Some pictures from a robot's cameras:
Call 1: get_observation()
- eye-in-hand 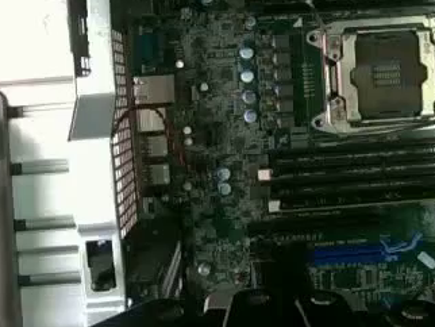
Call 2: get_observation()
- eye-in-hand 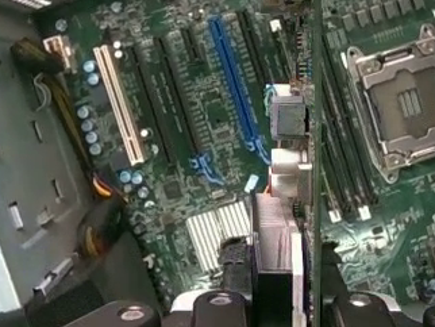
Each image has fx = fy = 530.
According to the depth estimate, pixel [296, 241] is 136 mm from the camera.
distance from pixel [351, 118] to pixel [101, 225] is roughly 185 mm
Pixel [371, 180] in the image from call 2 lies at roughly 384 mm from the camera.
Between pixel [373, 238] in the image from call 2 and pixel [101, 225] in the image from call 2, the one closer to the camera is pixel [101, 225] in the image from call 2.
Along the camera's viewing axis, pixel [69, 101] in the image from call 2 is 375 mm out.
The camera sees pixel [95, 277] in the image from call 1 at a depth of 213 mm.
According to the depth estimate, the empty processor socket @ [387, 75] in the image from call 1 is 340 mm from the camera.
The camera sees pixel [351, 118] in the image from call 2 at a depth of 376 mm.
